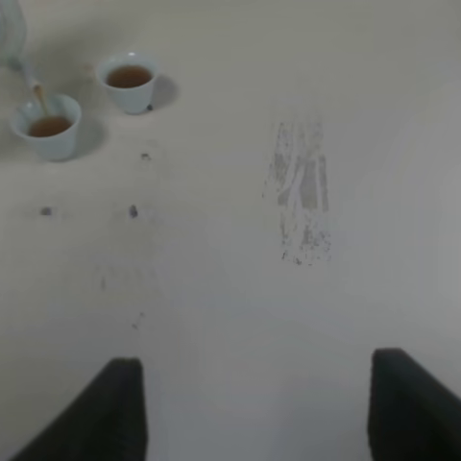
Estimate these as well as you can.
### How far should the hand move laterally to line up with the cup @ (133,100)? Use millimetres. Roughly is fine. Answer in JSON. Use signs: + is right.
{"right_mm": -90}

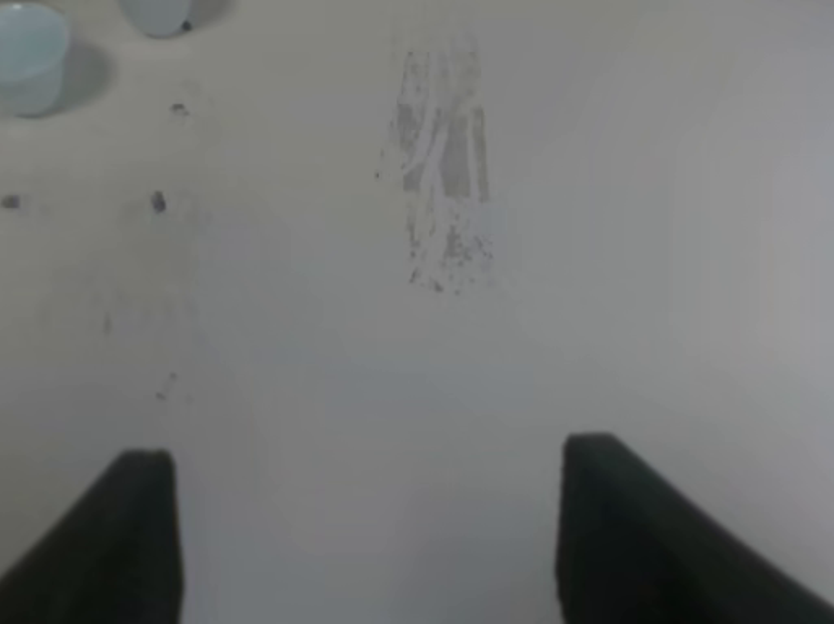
### How far should the hand move laterally to line up with the cup @ (160,13)? Use millimetres. Roughly is fine. Answer in JSON. Use signs: + is right.
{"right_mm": -90}

